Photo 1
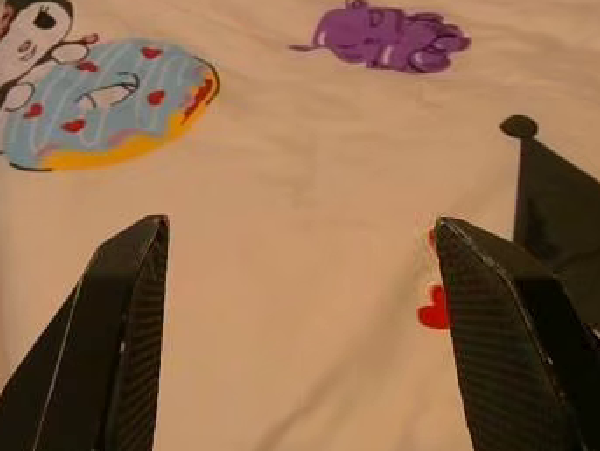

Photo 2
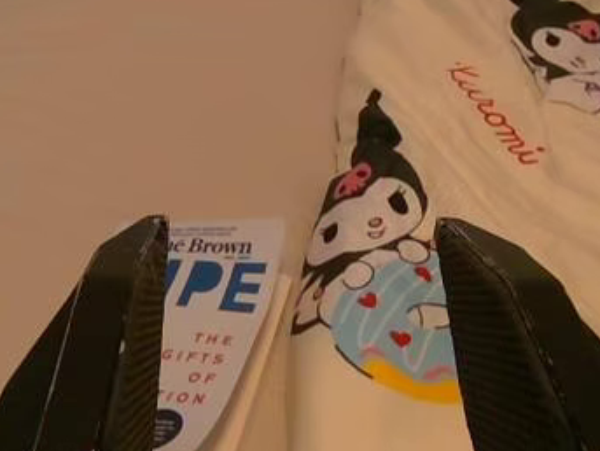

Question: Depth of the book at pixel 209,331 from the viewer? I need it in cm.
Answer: Approx. 44.5 cm.

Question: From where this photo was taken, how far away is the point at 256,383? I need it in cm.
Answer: Approx. 46.3 cm.

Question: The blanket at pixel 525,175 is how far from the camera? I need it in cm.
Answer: Approx. 62.7 cm.

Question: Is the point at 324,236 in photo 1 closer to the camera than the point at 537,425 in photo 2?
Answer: No.

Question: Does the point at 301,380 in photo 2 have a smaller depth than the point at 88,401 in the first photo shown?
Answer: No.

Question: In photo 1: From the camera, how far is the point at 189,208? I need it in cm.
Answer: Approx. 37.6 cm.

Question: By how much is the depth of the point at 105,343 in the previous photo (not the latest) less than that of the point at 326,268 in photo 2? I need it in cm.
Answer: 43.4 cm.

